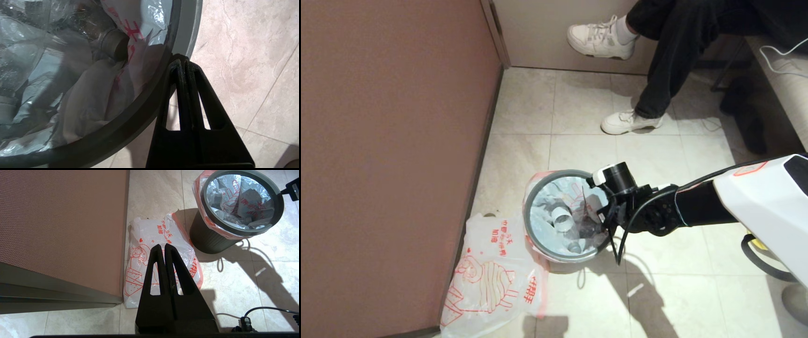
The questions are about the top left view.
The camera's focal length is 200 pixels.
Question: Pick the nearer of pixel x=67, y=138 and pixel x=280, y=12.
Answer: pixel x=67, y=138

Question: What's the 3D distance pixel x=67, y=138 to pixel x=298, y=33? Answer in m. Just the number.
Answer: 0.527

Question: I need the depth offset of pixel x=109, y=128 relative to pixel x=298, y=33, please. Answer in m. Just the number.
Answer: -0.299

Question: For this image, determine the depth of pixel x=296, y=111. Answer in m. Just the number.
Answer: 0.530

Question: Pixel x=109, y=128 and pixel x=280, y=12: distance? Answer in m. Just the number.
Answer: 0.459

